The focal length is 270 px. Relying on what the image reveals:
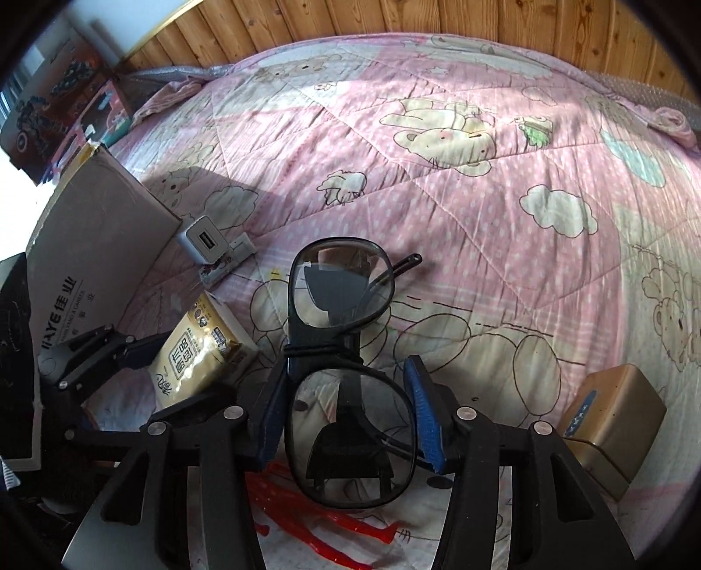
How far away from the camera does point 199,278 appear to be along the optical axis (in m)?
0.189

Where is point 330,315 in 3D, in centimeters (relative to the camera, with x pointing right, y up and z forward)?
(-0.8, -1.2, 12.8)

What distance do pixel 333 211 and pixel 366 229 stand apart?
0.029 metres

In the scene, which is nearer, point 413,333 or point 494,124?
point 413,333

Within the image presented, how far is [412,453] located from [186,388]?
0.123 metres

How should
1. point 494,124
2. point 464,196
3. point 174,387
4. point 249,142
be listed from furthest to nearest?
point 249,142 → point 494,124 → point 464,196 → point 174,387

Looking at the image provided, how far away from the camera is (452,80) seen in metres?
0.224

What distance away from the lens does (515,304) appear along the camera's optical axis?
0.424 ft

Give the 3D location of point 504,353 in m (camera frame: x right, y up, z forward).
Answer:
(0.082, -0.033, 0.121)

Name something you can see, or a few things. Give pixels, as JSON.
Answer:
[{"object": "gold box", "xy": [609, 421]}]

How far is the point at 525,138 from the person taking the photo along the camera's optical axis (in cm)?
17.1

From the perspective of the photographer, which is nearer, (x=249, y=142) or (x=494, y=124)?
(x=494, y=124)

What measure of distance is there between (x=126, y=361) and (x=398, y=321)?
18.0 centimetres

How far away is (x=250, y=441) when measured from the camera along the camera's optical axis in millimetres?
68

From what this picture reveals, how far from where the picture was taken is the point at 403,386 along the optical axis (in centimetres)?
12.8

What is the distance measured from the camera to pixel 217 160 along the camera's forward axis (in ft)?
0.824

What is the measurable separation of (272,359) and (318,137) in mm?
195

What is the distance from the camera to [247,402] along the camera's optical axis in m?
0.086
